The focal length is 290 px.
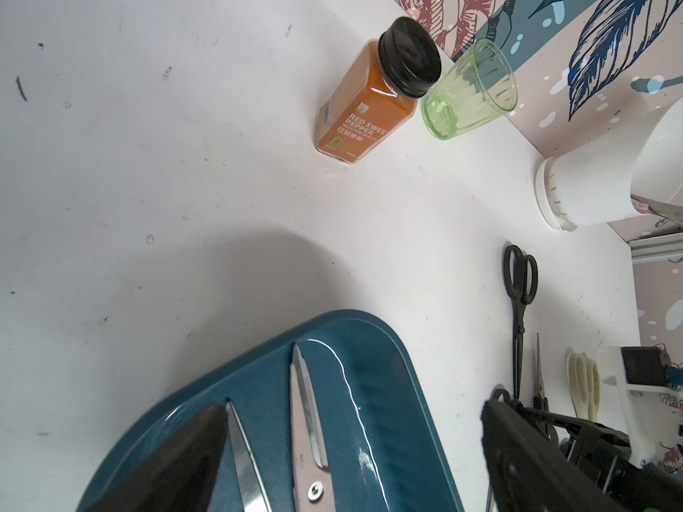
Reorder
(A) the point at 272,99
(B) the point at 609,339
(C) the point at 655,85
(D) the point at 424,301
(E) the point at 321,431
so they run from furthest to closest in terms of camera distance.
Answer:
1. (B) the point at 609,339
2. (C) the point at 655,85
3. (D) the point at 424,301
4. (A) the point at 272,99
5. (E) the point at 321,431

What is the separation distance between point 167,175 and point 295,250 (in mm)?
97

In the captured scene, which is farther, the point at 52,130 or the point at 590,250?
the point at 590,250

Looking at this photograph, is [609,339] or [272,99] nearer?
[272,99]

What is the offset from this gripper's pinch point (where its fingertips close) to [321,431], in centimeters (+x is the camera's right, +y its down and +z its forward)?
(-1.9, 6.8, 11.1)

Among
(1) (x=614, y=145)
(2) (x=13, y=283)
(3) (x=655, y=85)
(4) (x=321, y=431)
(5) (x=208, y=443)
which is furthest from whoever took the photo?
(3) (x=655, y=85)

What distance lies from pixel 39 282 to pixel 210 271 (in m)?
0.080

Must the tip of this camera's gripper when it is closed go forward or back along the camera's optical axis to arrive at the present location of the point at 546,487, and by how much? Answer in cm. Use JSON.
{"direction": "back", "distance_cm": 3.1}

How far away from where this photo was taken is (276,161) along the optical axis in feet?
0.765

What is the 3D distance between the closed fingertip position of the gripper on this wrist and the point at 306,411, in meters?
0.121

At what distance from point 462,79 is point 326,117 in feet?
0.497

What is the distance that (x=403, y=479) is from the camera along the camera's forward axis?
8.46 inches

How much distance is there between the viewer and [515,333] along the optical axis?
35.2 cm

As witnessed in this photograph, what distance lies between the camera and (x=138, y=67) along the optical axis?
0.642 feet

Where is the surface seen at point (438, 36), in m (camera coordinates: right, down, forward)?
(0.142, -0.302, 0.408)

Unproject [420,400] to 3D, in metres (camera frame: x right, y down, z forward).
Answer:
(0.050, 0.085, 0.179)

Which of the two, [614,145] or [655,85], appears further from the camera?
[655,85]

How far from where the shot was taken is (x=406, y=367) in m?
0.179

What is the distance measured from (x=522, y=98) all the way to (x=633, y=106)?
172 millimetres

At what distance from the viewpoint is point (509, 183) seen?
414mm

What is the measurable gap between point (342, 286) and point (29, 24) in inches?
9.67

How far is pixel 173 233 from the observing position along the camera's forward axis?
0.622ft

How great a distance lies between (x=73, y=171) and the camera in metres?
0.171

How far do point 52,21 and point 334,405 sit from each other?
0.292 m

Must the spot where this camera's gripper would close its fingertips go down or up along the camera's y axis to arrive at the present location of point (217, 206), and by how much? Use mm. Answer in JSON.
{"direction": "up", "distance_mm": 81}

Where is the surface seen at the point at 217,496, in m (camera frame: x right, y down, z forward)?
(-0.073, 0.134, 0.177)

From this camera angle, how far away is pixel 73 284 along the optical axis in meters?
0.163
